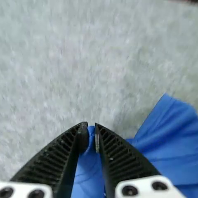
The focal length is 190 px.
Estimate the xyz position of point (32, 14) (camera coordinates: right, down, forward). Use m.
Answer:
(-0.103, -0.132, 0.292)

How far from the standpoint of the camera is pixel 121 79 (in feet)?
0.856

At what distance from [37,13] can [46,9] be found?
0.046 feet

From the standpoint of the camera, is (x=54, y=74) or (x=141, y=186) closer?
(x=141, y=186)

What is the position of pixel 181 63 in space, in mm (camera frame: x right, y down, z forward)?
(112, -48, 257)

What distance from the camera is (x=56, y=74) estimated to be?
0.272 metres

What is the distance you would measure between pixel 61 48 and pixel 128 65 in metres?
0.102

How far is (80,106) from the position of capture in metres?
0.262

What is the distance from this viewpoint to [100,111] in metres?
0.258

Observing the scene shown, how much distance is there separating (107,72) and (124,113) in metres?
0.063

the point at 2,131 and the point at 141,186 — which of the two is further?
the point at 2,131

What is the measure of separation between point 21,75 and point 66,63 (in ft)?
0.225

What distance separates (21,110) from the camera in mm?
268

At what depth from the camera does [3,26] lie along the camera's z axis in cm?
29.2

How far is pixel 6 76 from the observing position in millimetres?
279

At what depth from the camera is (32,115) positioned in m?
0.265

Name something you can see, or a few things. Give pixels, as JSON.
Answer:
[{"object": "blue shirt", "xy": [168, 136]}]
